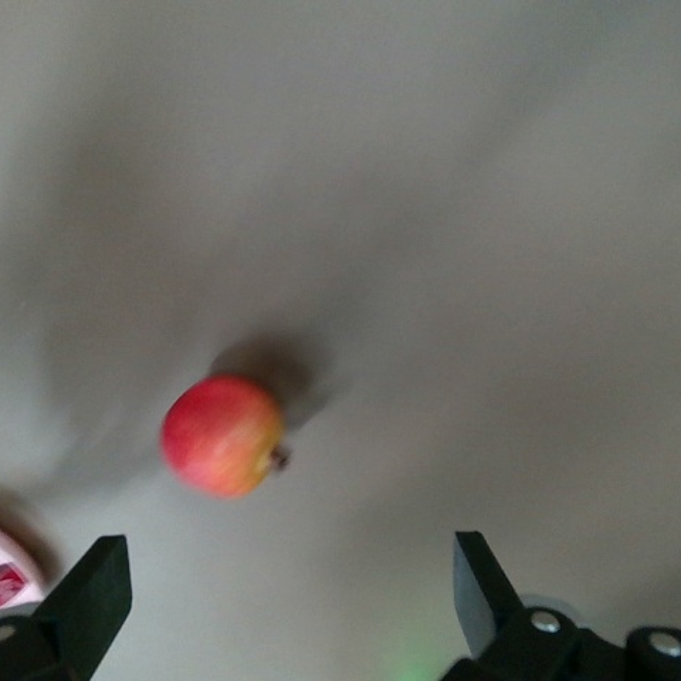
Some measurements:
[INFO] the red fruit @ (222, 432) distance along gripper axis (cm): 17.5
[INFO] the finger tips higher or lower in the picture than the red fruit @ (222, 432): lower
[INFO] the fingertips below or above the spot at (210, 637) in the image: above
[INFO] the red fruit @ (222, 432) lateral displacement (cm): 5.3 left
